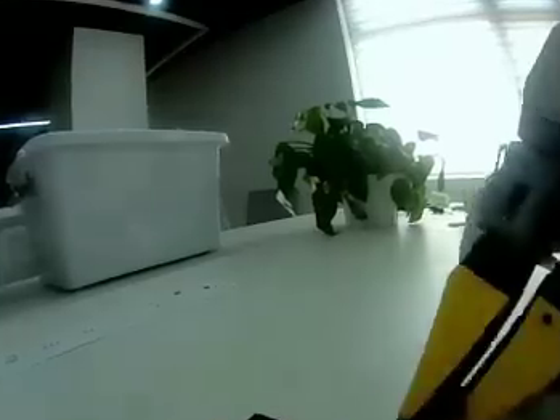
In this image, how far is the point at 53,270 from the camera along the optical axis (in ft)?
1.484

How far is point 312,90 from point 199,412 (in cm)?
275.3

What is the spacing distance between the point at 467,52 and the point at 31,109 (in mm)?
4859

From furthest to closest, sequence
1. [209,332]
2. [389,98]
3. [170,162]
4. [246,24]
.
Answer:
[246,24] > [389,98] > [170,162] > [209,332]

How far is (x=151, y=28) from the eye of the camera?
9.576ft

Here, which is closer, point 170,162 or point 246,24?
point 170,162

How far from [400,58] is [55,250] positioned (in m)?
2.446

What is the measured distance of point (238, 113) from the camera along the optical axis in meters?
3.159

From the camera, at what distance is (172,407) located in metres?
0.143

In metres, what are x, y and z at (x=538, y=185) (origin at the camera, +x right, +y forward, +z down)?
(0.104, 0.108, -0.016)

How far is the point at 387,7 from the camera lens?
7.192ft

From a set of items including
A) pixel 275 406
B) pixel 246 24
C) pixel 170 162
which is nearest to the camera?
pixel 275 406

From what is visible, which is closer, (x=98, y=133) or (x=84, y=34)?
(x=98, y=133)

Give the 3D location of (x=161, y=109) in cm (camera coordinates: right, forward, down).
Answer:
(-144.9, 394.3, -130.1)

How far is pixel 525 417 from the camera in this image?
96 millimetres

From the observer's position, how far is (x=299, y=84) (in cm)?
271.6

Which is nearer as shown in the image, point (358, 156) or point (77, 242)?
point (77, 242)

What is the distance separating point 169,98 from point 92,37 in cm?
150.2

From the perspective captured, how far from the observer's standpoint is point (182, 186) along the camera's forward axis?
1.959 feet

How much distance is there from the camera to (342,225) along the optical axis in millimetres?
895

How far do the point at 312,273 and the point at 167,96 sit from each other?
13.156 ft

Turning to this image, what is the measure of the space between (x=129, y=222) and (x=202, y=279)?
175 millimetres

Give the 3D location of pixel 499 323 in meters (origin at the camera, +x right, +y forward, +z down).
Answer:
(0.070, 0.086, 0.032)
